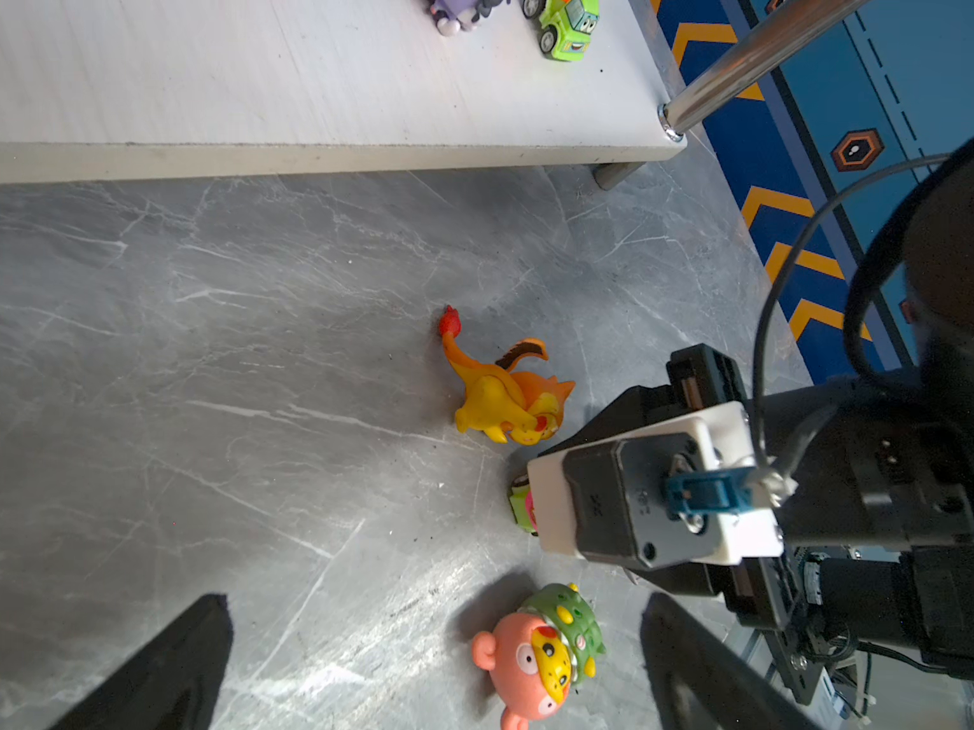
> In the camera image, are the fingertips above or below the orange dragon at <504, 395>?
below
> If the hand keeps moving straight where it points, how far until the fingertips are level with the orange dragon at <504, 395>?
~13.0 centimeters
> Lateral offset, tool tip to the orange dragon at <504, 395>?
3.4 centimeters right
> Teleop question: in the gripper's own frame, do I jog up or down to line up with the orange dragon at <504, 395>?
down
